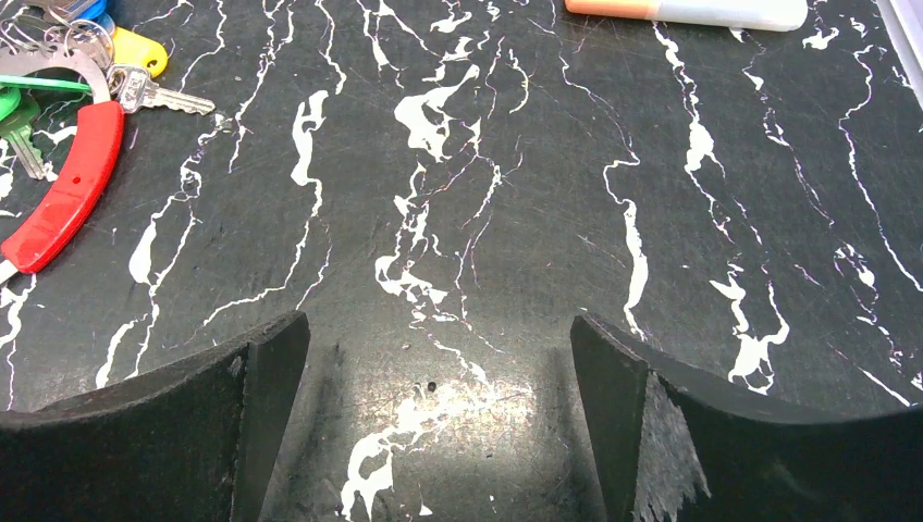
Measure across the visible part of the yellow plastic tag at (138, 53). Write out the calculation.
Real span ≈ 2.9 cm
Opposite edges: (113, 42), (166, 65)
Apparent span = √((166 − 113)² + (65 − 42)²) = 58 px
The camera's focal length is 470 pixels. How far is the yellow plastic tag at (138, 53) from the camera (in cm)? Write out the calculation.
Distance from the camera = focal length × real span ÷ apparent span = 470 × 2.9 ÷ 58 = 23.5 cm
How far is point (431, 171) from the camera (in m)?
0.21
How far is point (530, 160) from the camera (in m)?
0.21
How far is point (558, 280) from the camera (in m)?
0.19
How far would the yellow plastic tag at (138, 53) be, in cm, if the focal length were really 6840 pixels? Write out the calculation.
Distance from the camera = focal length × real span ÷ apparent span = 6840 × 2.9 ÷ 58 = 342.0 cm
